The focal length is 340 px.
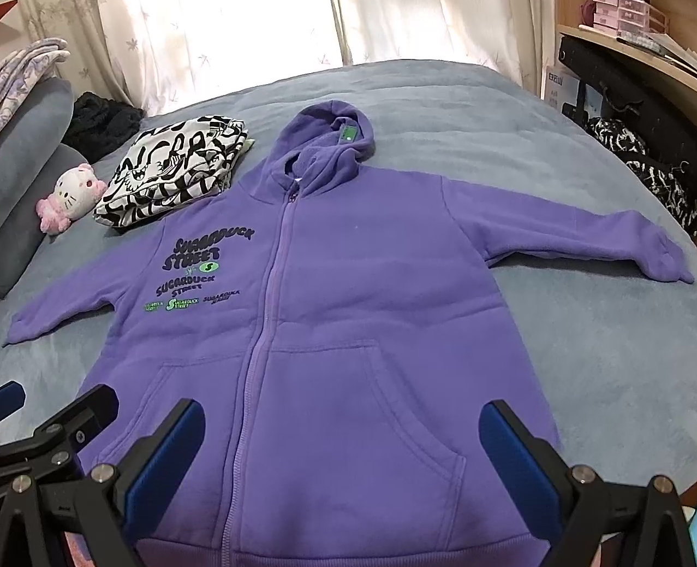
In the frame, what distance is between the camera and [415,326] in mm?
307

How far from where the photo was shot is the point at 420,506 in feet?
0.598

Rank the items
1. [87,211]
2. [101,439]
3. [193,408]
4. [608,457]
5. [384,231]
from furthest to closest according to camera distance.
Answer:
1. [87,211]
2. [384,231]
3. [101,439]
4. [608,457]
5. [193,408]

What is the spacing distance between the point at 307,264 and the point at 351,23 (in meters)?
1.212

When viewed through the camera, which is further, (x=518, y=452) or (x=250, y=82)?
(x=250, y=82)

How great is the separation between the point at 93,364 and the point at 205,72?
130.7cm

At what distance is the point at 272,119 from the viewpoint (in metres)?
0.785

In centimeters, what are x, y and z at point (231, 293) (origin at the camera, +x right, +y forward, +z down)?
(-13.7, 37.5, 1.1)

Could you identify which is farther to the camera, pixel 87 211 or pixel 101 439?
pixel 87 211

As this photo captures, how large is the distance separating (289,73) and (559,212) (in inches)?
48.16

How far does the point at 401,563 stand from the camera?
0.155 m

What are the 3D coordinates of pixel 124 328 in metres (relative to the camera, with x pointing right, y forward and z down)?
(-0.292, 0.362, 0.054)

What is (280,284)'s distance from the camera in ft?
1.231

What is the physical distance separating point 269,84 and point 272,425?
1.283 meters

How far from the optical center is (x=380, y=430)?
9.11 inches

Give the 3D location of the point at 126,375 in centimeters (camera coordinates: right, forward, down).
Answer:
(-25.1, 30.5, 10.0)

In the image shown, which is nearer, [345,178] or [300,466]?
[300,466]

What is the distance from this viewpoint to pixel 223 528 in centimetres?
17.8

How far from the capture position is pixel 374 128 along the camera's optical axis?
666 millimetres

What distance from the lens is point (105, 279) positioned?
449 mm

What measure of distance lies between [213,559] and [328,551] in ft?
0.279

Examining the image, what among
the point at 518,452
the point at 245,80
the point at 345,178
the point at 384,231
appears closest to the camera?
the point at 518,452

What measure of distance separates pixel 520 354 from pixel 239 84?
4.725ft
